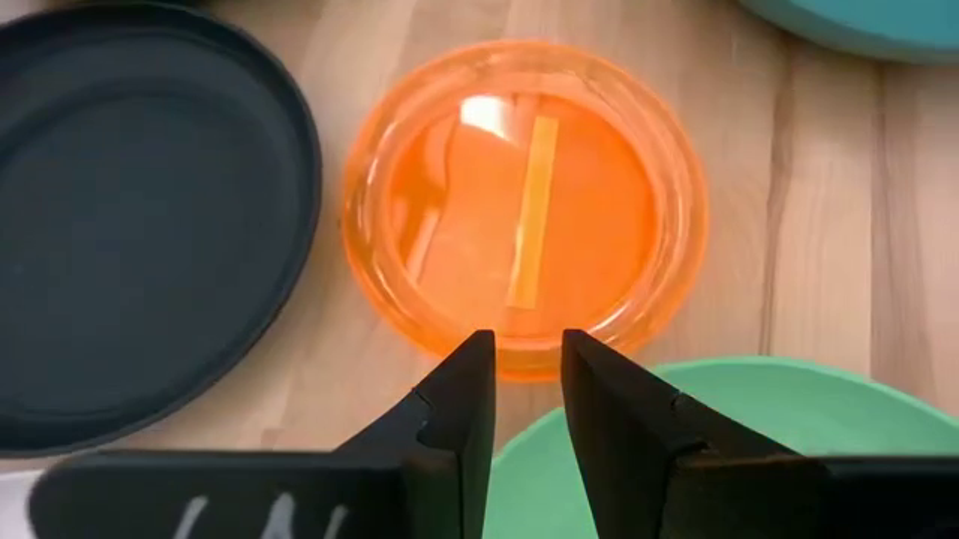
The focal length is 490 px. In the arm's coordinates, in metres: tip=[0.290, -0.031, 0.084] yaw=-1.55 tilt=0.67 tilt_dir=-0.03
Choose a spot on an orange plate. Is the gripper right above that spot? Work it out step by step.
Orange plate: pixel (525, 202)
Spot straight below the gripper: (500, 390)
Gap right in the picture ~ 0.012 m
Gap up in the picture ~ 0.083 m
Picture right, in the arm's axes = (cos(yaw), sin(yaw)) = (cos(-1.55), sin(-1.55)) = (0.021, -1.000)
Picture up, in the arm's axes = (-sin(yaw), cos(yaw)) = (1.000, 0.021)
Move = gap right * picture right + gap up * picture up = 0.012 * (0.021, -1.000) + 0.083 * (1.000, 0.021) = (0.083, -0.010) m
Target = tip + move = (0.290, -0.031) + (0.083, -0.010) = (0.373, -0.041) m
Length of the move = sqrt(0.083**2 + (-0.010)**2) = 0.084 m
Lined up (within 0.02 m)? 0.084 >= 0.02, so no
